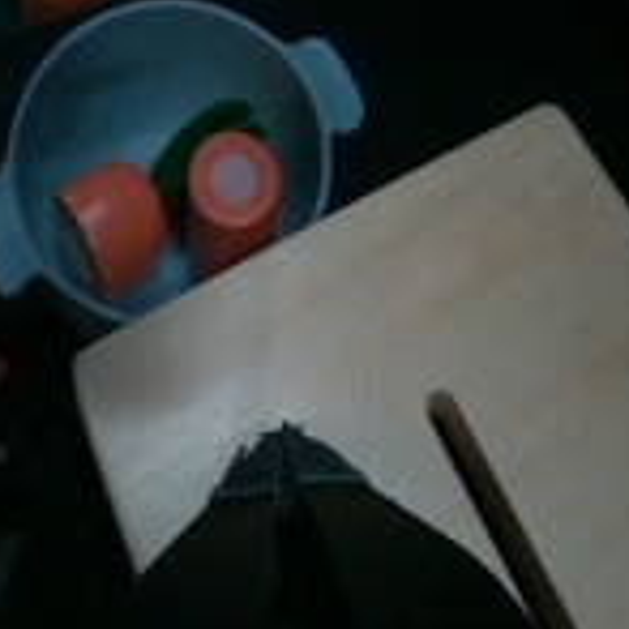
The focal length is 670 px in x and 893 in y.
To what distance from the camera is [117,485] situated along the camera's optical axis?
12.4 centimetres

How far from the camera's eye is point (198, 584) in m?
0.085

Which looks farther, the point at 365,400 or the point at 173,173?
the point at 173,173

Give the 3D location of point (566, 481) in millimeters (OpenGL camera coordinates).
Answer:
(50, -25, -136)

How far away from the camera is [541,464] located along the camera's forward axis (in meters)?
0.137

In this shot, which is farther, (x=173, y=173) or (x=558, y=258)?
(x=173, y=173)

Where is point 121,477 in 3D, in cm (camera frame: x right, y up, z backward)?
(-3.7, -2.3, -12.5)

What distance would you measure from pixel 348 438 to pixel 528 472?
0.036 metres

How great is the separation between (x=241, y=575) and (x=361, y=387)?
0.057 meters

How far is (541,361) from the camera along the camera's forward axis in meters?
0.147

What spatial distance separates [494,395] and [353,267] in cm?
3.6

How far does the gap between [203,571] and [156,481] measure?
4.0 centimetres

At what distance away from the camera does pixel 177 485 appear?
0.126m

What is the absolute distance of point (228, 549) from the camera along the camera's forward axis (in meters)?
0.093

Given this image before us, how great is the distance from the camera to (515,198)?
0.164 m

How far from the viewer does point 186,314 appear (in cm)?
14.2

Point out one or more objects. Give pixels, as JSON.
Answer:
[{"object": "grey pot", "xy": [164, 151]}]
